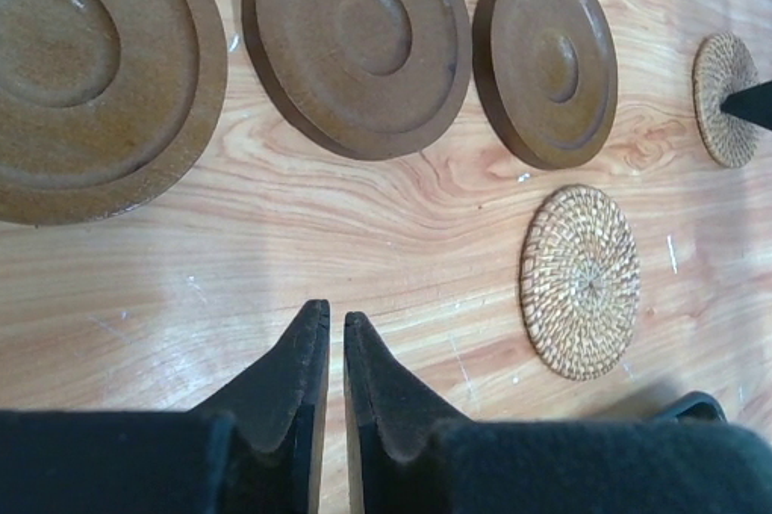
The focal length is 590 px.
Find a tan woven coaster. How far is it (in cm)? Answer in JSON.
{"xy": [580, 265], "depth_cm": 32.6}
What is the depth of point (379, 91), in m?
0.240
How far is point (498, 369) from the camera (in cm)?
28.8
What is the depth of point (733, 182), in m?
0.443
